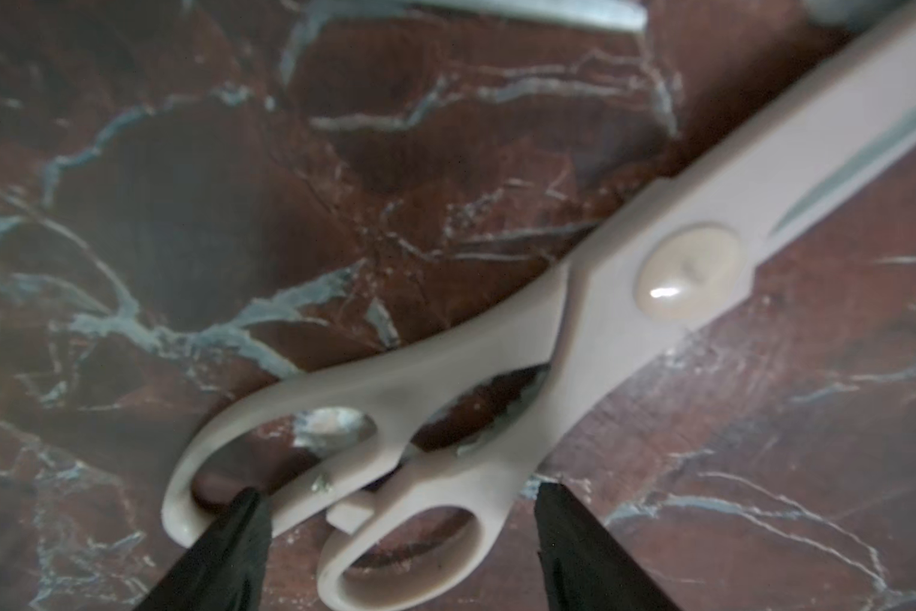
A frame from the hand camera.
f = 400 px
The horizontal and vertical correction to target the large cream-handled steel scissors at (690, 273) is 5 cm right and 6 cm up.
